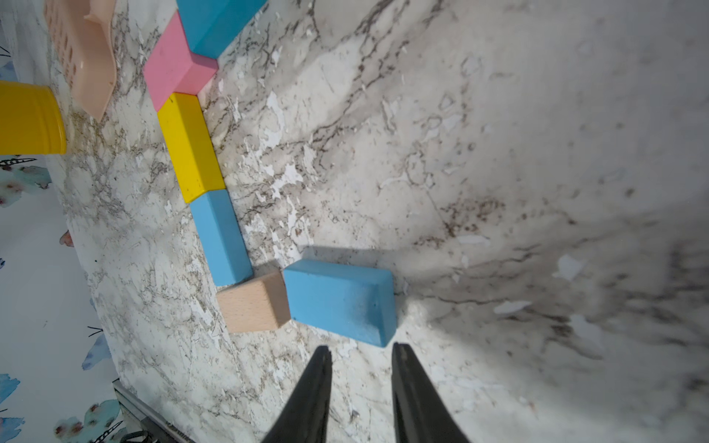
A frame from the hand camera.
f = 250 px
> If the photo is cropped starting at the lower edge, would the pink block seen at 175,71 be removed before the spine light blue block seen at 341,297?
no
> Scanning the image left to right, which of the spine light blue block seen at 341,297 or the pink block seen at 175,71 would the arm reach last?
the spine light blue block
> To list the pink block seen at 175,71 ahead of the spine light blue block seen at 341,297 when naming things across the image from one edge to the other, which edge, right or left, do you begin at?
left
